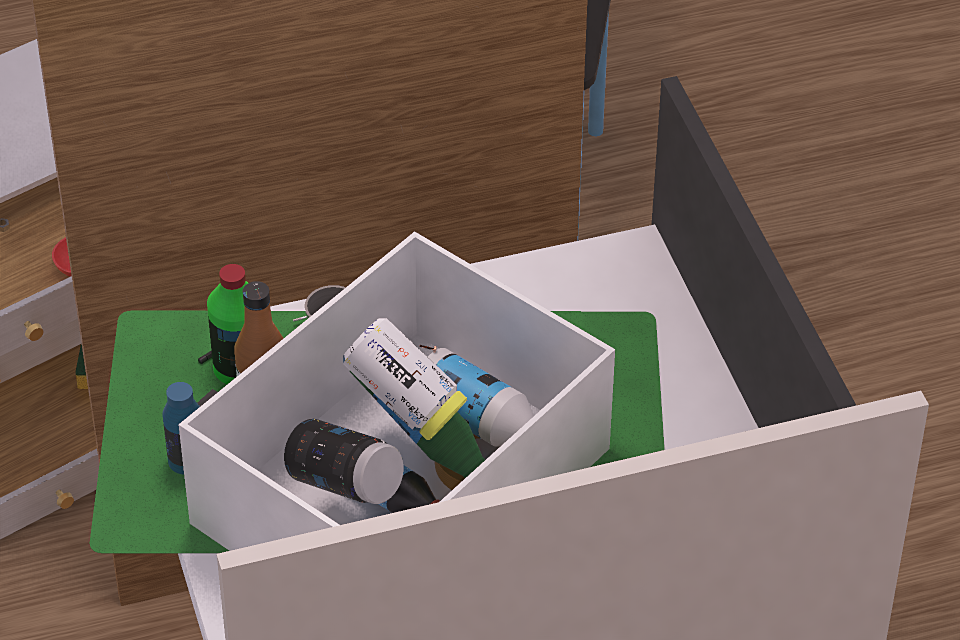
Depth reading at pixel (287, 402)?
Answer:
about 316 cm
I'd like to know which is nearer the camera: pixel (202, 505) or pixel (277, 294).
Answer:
pixel (202, 505)
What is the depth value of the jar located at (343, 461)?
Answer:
about 300 cm
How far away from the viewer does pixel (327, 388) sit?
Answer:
about 322 cm
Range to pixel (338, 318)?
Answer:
about 316 cm
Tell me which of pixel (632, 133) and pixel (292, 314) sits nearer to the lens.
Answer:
pixel (292, 314)
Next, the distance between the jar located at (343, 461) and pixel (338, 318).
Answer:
about 23 cm
